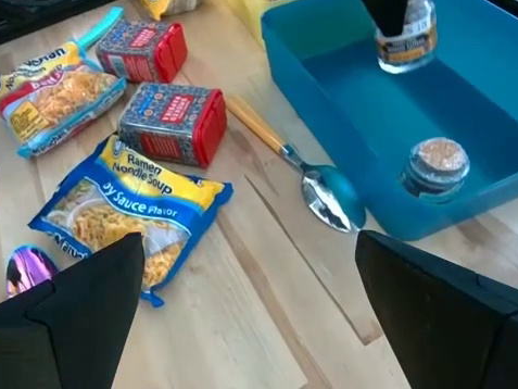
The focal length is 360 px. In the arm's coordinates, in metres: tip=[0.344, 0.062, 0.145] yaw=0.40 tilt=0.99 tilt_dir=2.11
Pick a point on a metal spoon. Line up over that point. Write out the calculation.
Metal spoon: at (330, 197)
Spot straight below the gripper: (288, 354)
Gap right in the picture ≈ 0.044 m
Gap up in the picture ≈ 0.116 m
Picture right, in the arm's axes = (cos(yaw), sin(yaw)) = (cos(0.40), sin(0.40)) = (0.921, 0.389)
Picture up, in the arm's axes = (-sin(yaw), cos(yaw)) = (-0.389, 0.921)
Move = gap right × picture right + gap up × picture up = 0.044 × (0.921, 0.389) + 0.116 × (-0.389, 0.921) = (-0.005, 0.124) m
Goal = tip + move = (0.344, 0.062) + (-0.005, 0.124) = (0.339, 0.186) m
Length of the move = √((-0.005)² + 0.124²) = 0.124 m
Lined up already (within 0.02 m)? 0.124 ≥ 0.02, so no
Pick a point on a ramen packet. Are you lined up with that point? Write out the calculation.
Ramen packet: at (121, 197)
Spot straight below the gripper: (288, 354)
Gap right in the picture ≈ -0.121 m
Gap up in the picture ≈ 0.112 m
Picture right, in the arm's axes = (cos(yaw), sin(yaw)) = (cos(0.40), sin(0.40)) = (0.921, 0.389)
Picture up, in the arm's axes = (-sin(yaw), cos(yaw)) = (-0.389, 0.921)
Move = gap right × picture right + gap up × picture up = -0.121 × (0.921, 0.389) + 0.112 × (-0.389, 0.921) = (-0.155, 0.056) m
Goal = tip + move = (0.344, 0.062) + (-0.155, 0.056) = (0.189, 0.118) m
Length of the move = √((-0.155)² + 0.056²) = 0.165 m
Lined up (within 0.02 m)? 0.165 ≥ 0.02, so no
